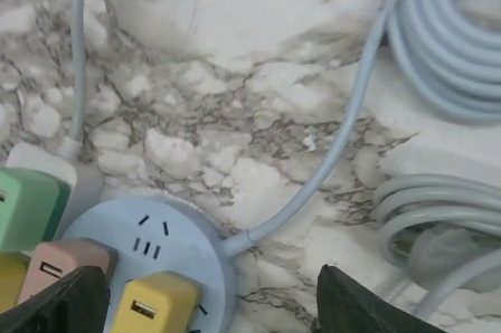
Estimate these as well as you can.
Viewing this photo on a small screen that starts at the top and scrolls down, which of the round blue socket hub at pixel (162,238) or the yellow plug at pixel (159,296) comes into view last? the yellow plug
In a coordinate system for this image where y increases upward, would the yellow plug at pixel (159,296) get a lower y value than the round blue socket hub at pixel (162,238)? yes
